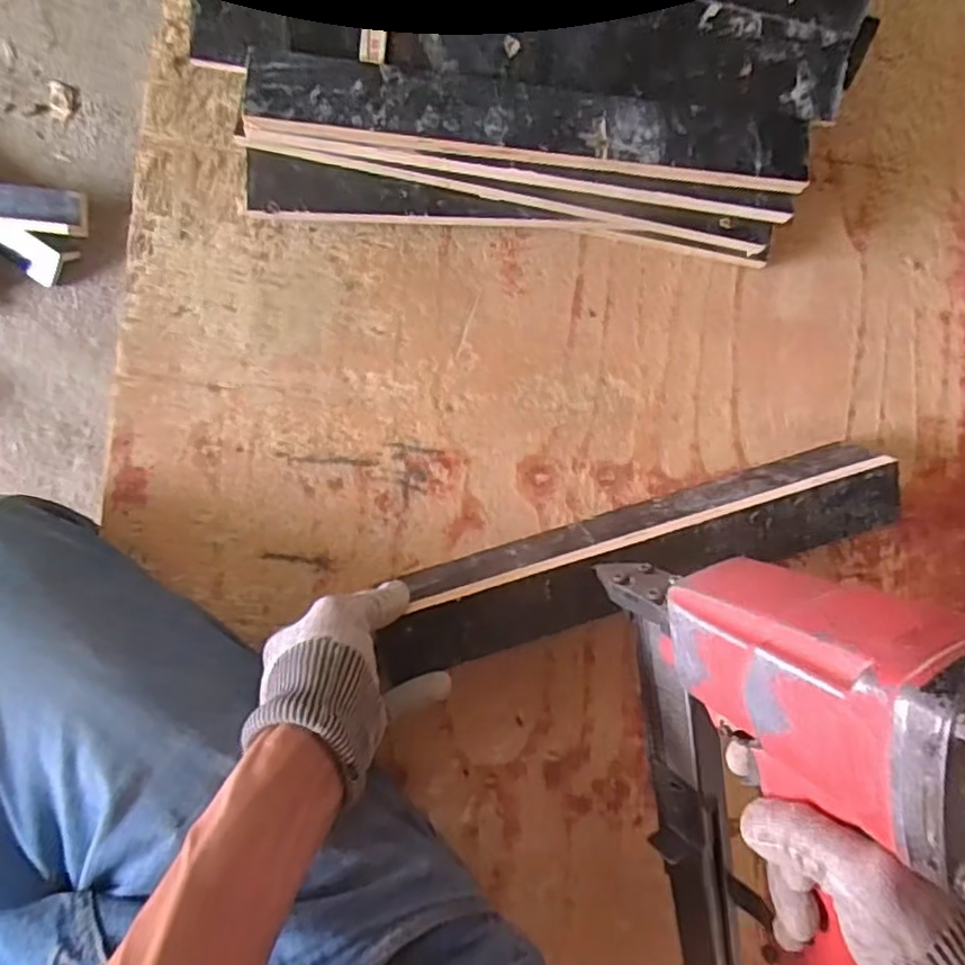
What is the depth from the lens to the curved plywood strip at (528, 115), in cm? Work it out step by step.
Edges: (246, 86), (810, 154)
True size across the view ≈ 37.3 cm
Size in the image = √((810 - 246)² + (154 - 86)²) = 568 px
Focal length ≈ 700 px
Depth = focal length × true size / size in the image = 700 × 37.3 / 568 = 46.0 cm
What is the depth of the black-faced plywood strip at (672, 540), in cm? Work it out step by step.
Edges: (380, 638), (898, 474)
True size across the view ≈ 38.1 cm
Size in the image = √((898 - 380)² + (638 - 474)²) = 543 px
Depth = focal length × true size / size in the image = 700 × 38.1 / 543 = 49.1 cm
